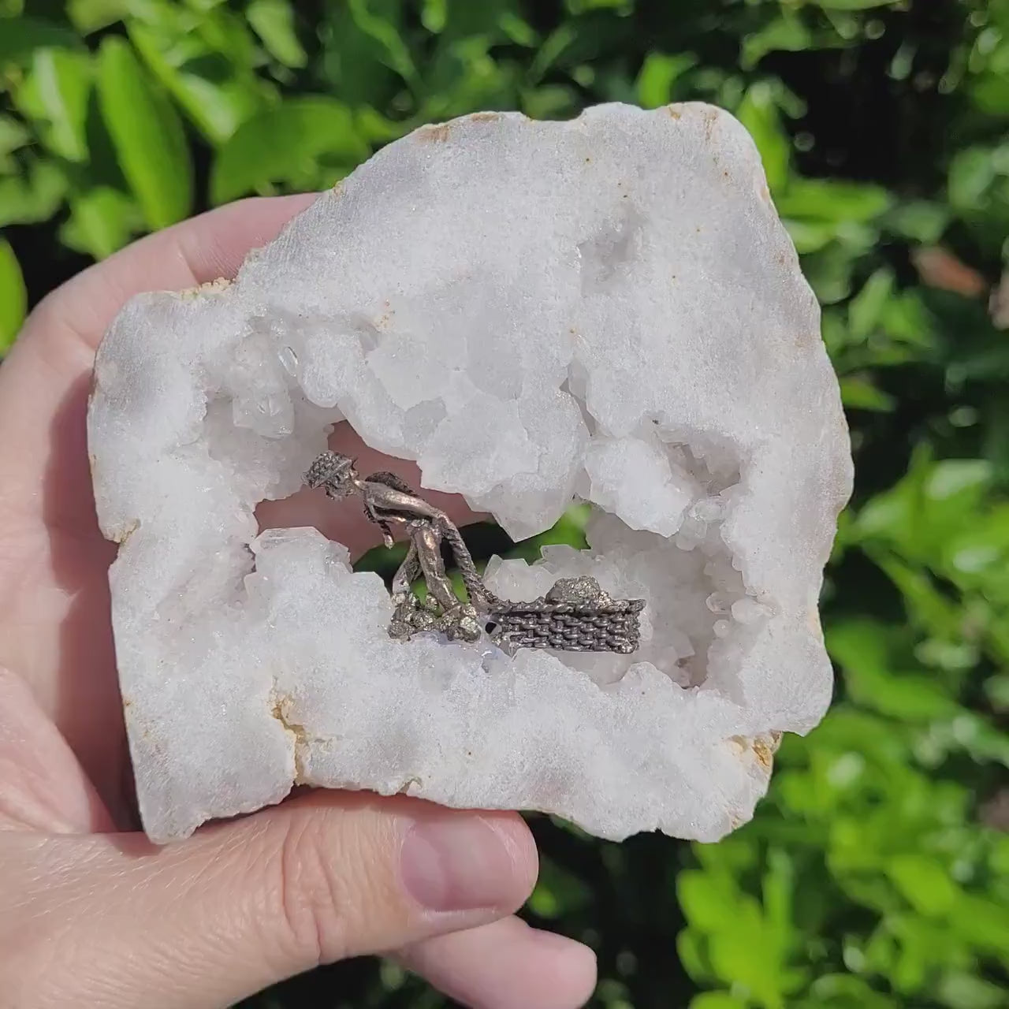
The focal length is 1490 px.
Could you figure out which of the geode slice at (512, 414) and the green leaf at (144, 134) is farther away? The green leaf lies farther out.
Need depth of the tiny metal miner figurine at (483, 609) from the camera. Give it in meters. About 0.211m from the camera.
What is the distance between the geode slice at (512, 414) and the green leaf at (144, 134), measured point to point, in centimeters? Somewhere around 8.5cm.
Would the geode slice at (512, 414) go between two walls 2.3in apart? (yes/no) No.
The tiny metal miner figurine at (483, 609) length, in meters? Estimated 0.051m.
